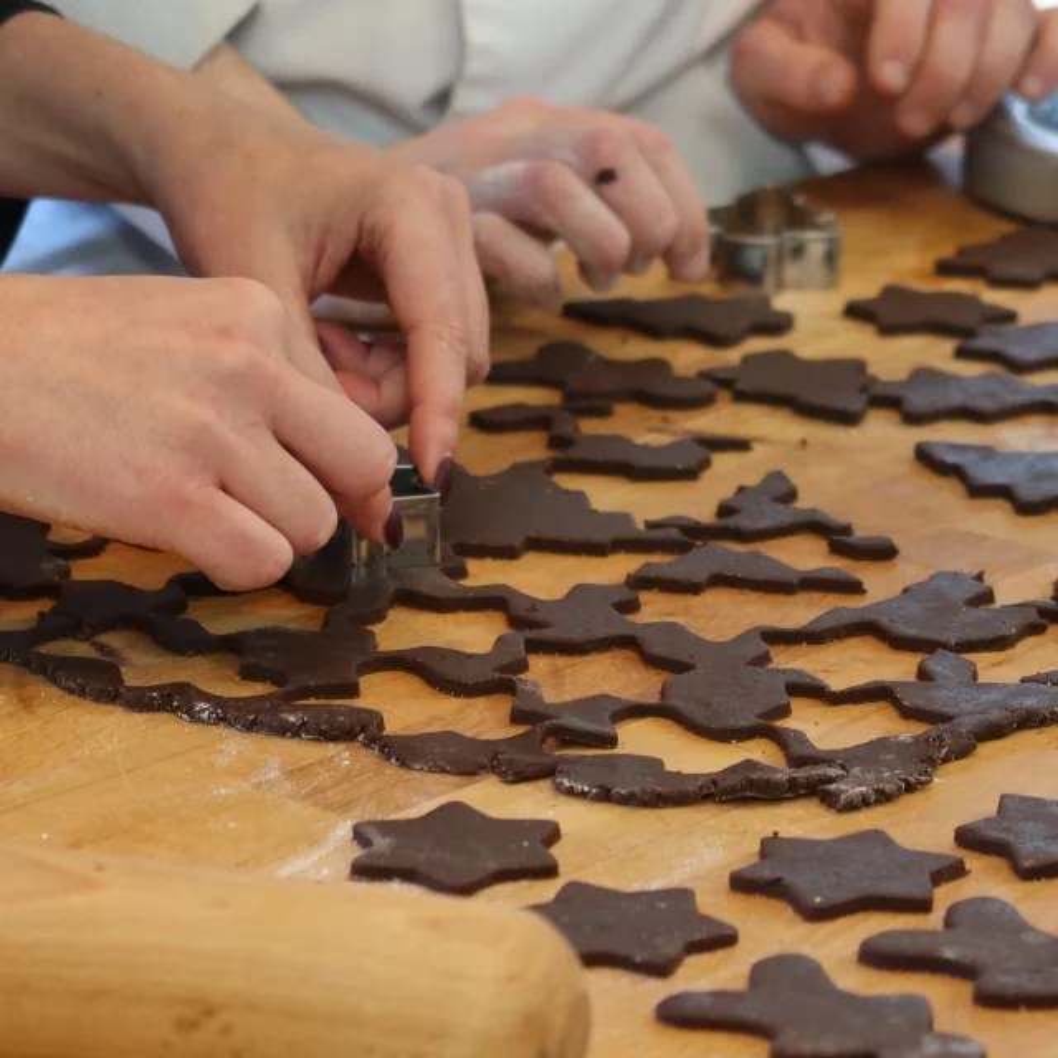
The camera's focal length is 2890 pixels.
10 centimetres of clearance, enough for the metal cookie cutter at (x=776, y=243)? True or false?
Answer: true
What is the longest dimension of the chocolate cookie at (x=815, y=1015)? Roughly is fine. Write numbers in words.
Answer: seven centimetres
